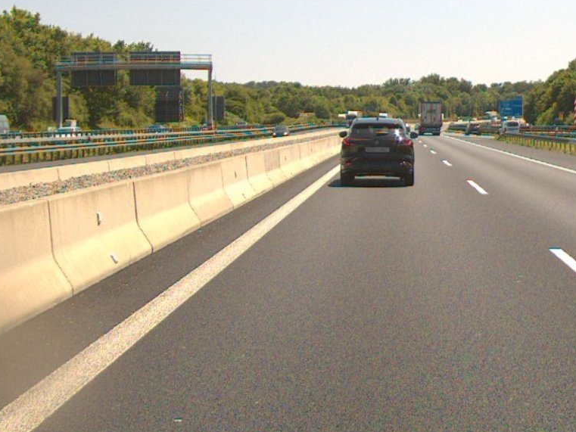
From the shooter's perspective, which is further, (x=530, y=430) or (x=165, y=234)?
(x=165, y=234)

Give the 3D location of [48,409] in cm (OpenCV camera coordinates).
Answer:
(-125, 97, 672)

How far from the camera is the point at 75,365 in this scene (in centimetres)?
785

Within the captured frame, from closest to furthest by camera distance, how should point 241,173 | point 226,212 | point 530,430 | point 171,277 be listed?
point 530,430 < point 171,277 < point 226,212 < point 241,173

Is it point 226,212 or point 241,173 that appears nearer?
point 226,212

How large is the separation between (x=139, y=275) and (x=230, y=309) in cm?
238

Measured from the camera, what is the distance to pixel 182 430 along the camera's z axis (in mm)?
6226

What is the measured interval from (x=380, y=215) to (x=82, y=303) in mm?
9795

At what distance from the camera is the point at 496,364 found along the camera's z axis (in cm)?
778

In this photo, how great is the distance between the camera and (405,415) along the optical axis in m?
6.47

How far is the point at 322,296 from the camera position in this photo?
1077cm

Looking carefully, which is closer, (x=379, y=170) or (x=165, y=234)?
(x=165, y=234)

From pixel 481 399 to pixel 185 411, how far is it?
1.59 metres

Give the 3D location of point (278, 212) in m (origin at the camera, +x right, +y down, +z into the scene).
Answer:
(-0.15, -0.06, 20.42)

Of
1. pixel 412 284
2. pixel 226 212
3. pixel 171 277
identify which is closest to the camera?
pixel 412 284

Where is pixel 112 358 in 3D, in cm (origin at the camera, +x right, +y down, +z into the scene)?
(-111, 86, 808)

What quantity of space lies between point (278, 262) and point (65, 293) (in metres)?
3.30

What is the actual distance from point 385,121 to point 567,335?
64.4 feet

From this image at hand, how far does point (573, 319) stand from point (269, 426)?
3910mm

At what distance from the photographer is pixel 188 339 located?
28.8 ft

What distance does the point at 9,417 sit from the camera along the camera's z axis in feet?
21.6

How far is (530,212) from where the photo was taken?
2045 cm

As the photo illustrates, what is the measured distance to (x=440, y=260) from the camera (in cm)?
1337
